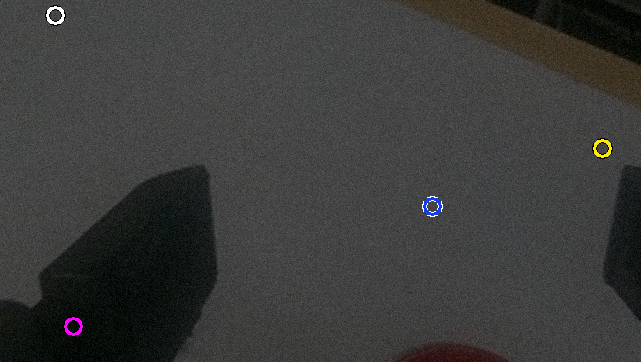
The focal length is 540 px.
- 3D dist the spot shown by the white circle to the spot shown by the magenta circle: 0.317 meters
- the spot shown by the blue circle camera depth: 0.258 meters
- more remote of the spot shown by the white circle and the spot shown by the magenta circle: the spot shown by the white circle
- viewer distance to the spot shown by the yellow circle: 0.301 meters
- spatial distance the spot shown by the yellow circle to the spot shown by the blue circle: 0.121 meters
